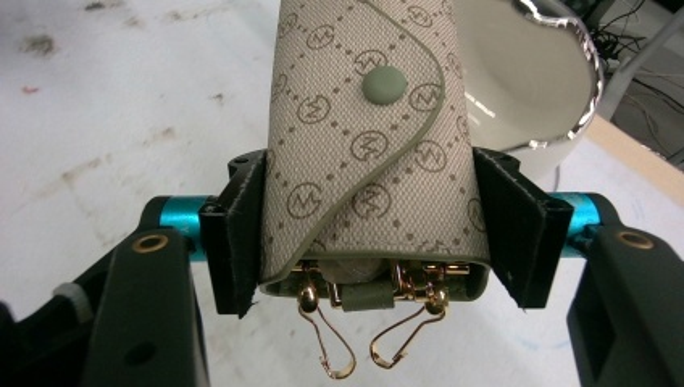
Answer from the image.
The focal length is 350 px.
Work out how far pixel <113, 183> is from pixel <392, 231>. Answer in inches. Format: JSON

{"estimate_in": 8.6}

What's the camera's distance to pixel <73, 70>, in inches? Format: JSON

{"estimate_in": 11.0}

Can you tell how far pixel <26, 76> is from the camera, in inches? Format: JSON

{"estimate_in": 10.6}

